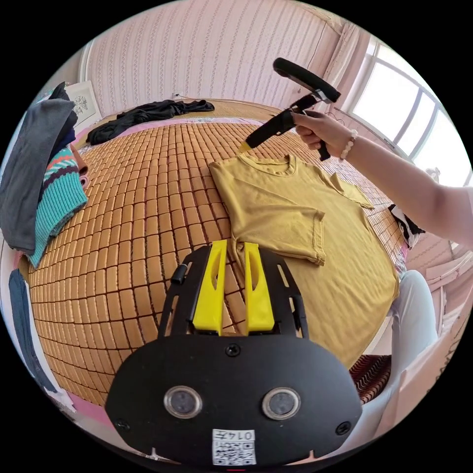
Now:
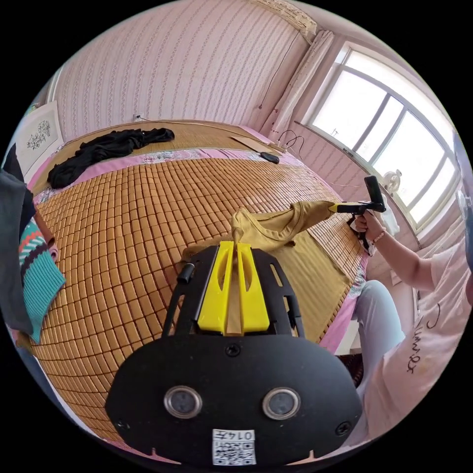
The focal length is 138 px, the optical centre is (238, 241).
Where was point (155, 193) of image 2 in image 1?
[195, 141]
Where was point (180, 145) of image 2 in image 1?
[220, 114]
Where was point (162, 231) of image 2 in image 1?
[198, 164]
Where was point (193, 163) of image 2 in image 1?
[233, 126]
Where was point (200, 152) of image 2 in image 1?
[240, 119]
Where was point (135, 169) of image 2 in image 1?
[176, 125]
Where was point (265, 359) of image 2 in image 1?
on the gripper
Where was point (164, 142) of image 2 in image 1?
[205, 111]
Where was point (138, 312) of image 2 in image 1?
[153, 227]
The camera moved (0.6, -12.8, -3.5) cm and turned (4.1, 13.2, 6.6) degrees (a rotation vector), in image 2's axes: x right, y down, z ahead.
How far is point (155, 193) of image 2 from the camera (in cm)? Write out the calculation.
Same point in image 1: (195, 141)
Lens distortion: too large to triangulate
Depth ≈ 38.2 cm
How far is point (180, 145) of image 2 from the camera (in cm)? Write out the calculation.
Same point in image 1: (220, 114)
Lens distortion: too large to triangulate
Depth ≈ 65.0 cm
